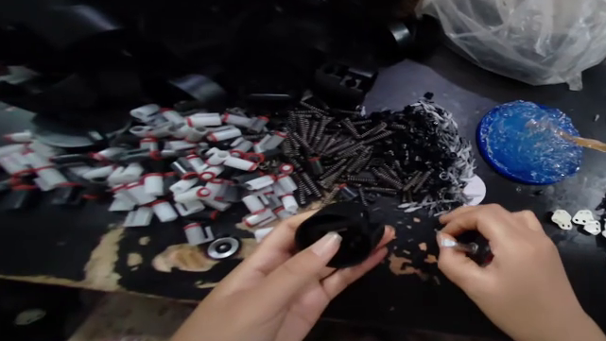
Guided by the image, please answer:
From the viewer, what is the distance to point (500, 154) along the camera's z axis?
0.26 meters

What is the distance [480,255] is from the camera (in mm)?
202

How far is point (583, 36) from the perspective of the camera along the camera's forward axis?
0.644 feet

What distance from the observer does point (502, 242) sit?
7.03 inches

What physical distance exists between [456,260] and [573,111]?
0.950 ft

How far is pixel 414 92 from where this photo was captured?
1.005ft

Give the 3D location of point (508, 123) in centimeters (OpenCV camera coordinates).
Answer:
(18.5, -5.7, 25.6)

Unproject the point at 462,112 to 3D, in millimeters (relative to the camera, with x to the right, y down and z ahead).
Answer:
(152, -79, 292)

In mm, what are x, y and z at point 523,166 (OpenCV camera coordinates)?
(198, 3, 253)

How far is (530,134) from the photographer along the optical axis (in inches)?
9.66

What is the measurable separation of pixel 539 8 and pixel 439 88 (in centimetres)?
15.0

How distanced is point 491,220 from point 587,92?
1.015ft

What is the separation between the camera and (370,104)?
30.5 centimetres

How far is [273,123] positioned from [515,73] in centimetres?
25.3

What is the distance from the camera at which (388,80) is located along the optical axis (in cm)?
31.5

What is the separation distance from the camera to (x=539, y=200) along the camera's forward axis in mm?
256
